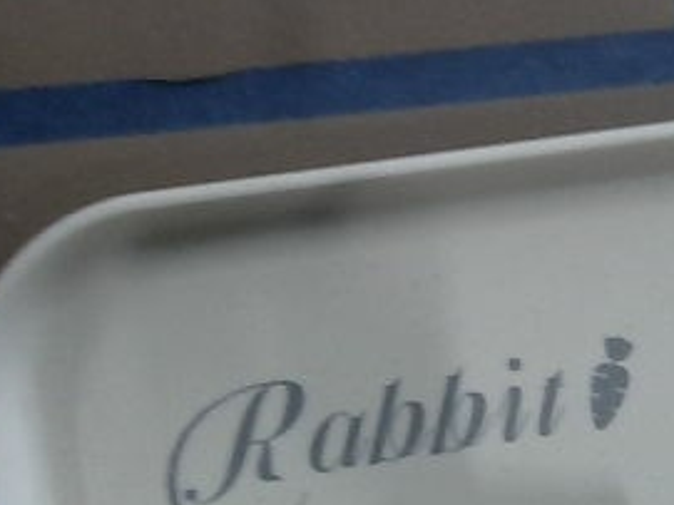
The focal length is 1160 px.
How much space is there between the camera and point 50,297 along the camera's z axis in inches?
7.93

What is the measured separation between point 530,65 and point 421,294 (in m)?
0.047

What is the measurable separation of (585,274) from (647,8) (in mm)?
51

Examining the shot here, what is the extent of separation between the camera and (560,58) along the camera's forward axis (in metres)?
0.211

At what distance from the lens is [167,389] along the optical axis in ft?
0.678

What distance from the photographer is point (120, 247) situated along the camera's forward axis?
0.664ft

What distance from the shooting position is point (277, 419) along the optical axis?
0.208 meters

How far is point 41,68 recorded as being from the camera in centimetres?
20.5

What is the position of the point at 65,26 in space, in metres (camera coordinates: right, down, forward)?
(-0.047, -0.040, 0.205)

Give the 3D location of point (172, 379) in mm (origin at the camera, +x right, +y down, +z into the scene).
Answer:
(-29, 22, 206)

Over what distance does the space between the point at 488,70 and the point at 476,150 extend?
0.058 ft

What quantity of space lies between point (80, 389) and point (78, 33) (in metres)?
0.062

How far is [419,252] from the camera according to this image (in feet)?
0.684

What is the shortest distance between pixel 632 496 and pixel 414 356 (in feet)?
0.160

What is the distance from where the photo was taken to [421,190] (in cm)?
20.5

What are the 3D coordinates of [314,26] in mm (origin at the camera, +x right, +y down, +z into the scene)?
(-4, -41, 208)

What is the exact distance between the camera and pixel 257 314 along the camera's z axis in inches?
8.15
